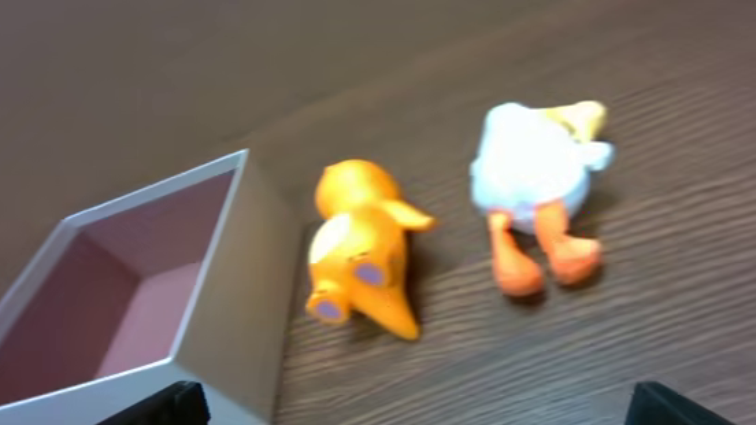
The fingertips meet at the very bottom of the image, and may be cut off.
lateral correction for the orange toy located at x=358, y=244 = left
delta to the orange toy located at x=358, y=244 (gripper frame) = 32 mm left; 38 mm down; 167 mm forward
